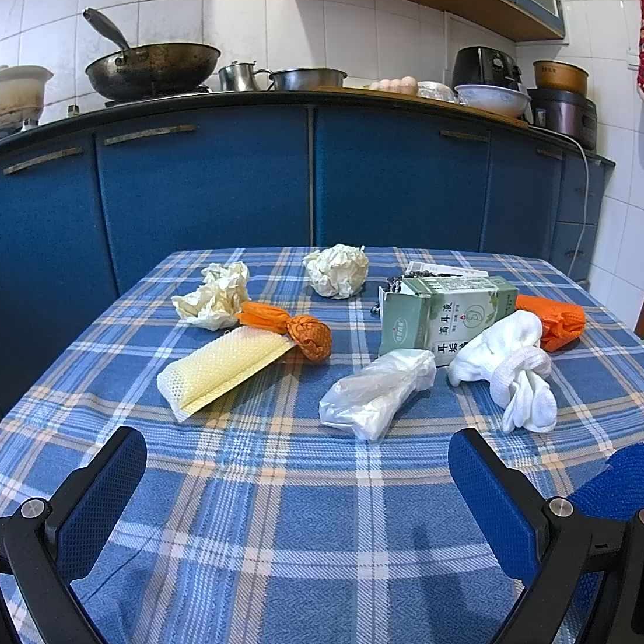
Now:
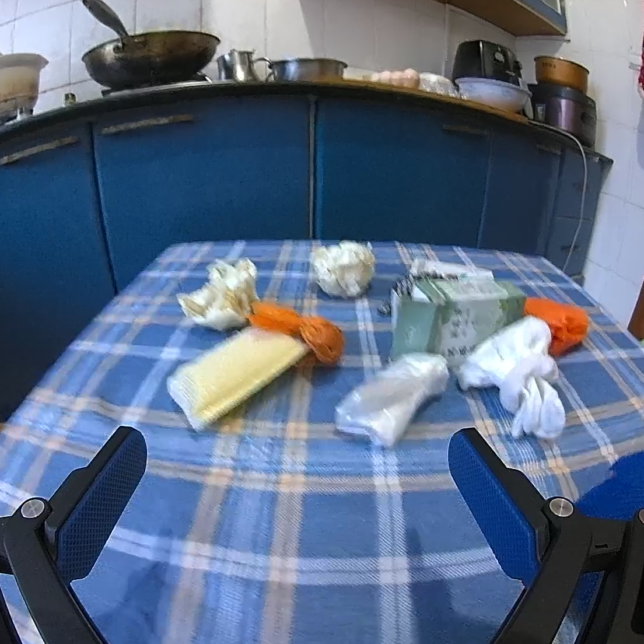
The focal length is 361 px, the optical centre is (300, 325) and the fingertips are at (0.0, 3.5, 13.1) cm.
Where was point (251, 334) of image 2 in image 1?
[240, 332]
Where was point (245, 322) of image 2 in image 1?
[236, 322]
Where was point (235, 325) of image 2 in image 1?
[227, 325]
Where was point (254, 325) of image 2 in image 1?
[243, 324]
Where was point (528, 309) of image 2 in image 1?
[520, 304]
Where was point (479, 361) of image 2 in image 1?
[469, 357]
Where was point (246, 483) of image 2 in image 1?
[227, 475]
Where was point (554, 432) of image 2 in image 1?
[546, 426]
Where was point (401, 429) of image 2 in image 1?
[385, 423]
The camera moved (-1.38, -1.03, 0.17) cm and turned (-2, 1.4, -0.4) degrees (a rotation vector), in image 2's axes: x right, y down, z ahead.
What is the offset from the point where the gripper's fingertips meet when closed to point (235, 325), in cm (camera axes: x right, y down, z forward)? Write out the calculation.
Same point in image 1: (227, 325)
Lens distortion: small
Corrected for the turn = (227, 325) rotated by (2, -1.4, 0.4) degrees = (218, 312)
Shift in x = 218 - 235 = -17 px
Pixels from centre = 218 - 300 = -82 px
Depth = (focal length * move right - pixels from centre * move ahead) / shift = (361 * (-1.38) - (-82) * 0.17) / (-17) = (-498.18 - (-13.94)) / (-17) = -484.24 / (-17) = 28.5 cm
Right of the camera ≈ -5.3 cm
Down from the camera ≈ 0.0 cm
From the fingertips = (right, down, depth) - fingertips = (-5.3, 0.0, 28.5) - (0.0, 3.5, 13.1) = (-5.3, -3.5, 15.4) cm
Would closing now pinch that exact spot? no
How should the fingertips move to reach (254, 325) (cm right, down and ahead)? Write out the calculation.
Same point in image 1: (243, 324)
Lens distortion: small
Corrected for the turn = (243, 324) rotated by (2, -1.4, 0.4) degrees = (234, 311)
Shift in x = 234 - 254 = -20 px
Pixels from centre = 234 - 300 = -66 px
Depth = (focal length * move right - pixels from centre * move ahead) / shift = (361 * (-1.38) - (-66) * 0.17) / (-20) = (-498.18 - (-11.22)) / (-20) = -486.96 / (-20) = 24.3 cm
Right of the camera = (x - centre x) * depth / focal length = (254 - 300) * 24.3 / 361 = -3.1 cm
Down from the camera = (y - centre y) * depth / focal length = (325 - 325) * 24.3 / 361 = 0.0 cm
From the fingertips = (right, down, depth) - fingertips = (-3.1, 0.0, 24.3) - (0.0, 3.5, 13.1) = (-3.1, -3.5, 11.2) cm
Would closing now pinch that exact spot? no
